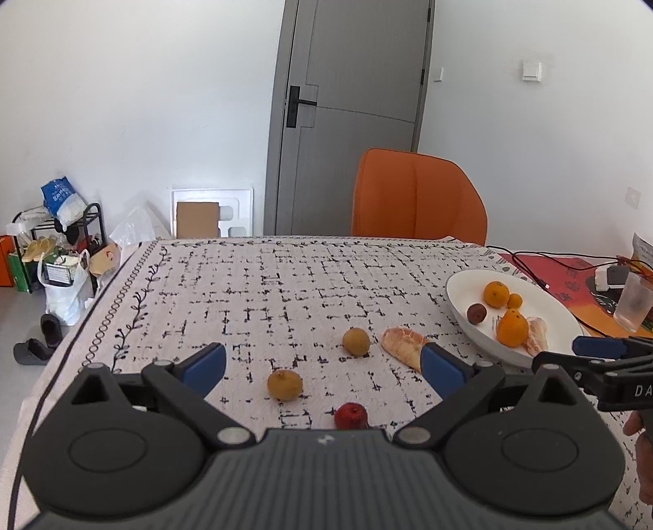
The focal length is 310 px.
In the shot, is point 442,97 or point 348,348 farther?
point 442,97

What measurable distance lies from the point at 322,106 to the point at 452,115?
2.295 ft

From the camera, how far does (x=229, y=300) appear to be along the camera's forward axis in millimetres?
343

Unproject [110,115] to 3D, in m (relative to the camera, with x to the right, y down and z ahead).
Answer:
(-1.184, -0.831, 1.234)

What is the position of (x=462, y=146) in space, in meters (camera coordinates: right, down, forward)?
(0.675, -0.593, 1.350)

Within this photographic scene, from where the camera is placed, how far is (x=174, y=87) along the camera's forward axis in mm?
1285

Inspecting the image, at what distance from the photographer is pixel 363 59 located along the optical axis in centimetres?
144.2

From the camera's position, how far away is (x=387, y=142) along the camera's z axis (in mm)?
1698

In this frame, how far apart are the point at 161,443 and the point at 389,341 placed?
0.27 metres

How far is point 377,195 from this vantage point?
0.77 m

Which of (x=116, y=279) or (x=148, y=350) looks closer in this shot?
(x=148, y=350)

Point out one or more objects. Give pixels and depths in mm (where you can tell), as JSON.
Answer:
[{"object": "clear glass", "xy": [634, 300]}, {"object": "orange chair", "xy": [417, 199], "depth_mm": 883}, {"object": "red lychee", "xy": [351, 416], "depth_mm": 206}, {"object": "white plate", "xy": [460, 286], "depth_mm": 384}]

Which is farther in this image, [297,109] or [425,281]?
[297,109]

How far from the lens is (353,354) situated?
29.1cm

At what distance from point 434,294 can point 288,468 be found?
1.294 feet

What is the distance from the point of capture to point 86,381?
68 millimetres

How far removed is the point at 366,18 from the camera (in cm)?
132.0

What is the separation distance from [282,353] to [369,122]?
1.64 metres
